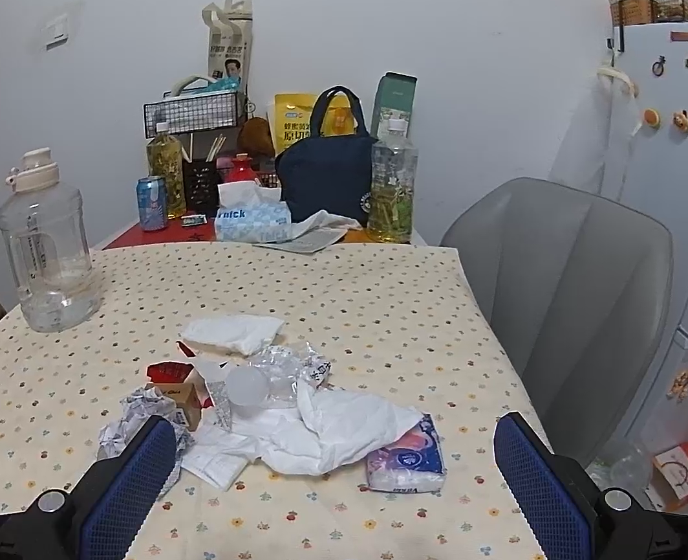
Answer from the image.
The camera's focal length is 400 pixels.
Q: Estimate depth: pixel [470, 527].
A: Looks like 222 mm.
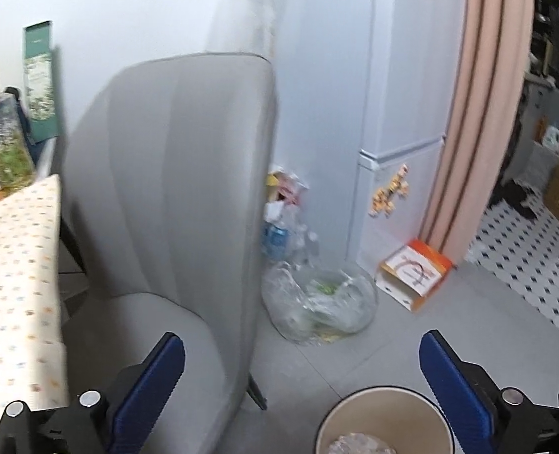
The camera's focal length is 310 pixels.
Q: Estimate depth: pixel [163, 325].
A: Looks like 553 mm.
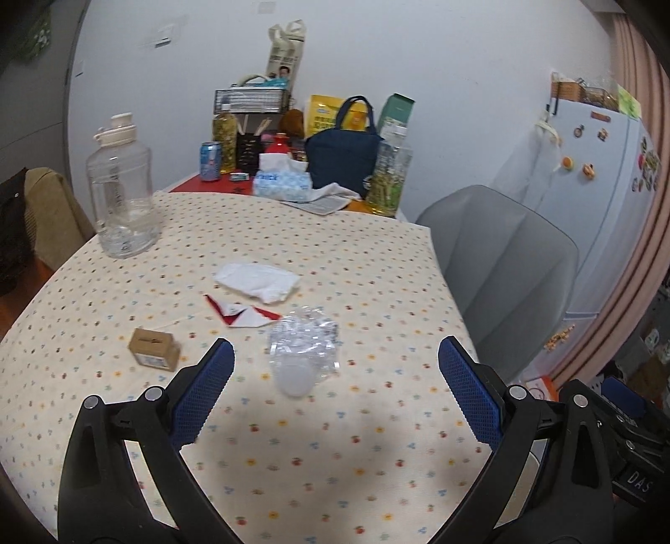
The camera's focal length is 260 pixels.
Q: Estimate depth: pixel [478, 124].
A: Looks like 851 mm.
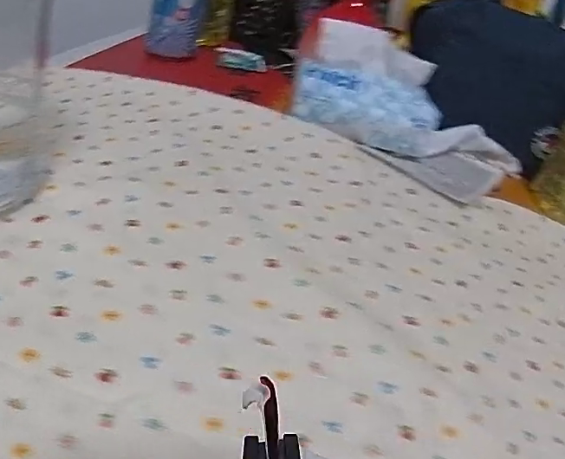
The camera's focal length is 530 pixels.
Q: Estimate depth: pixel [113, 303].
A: Looks like 257 mm.
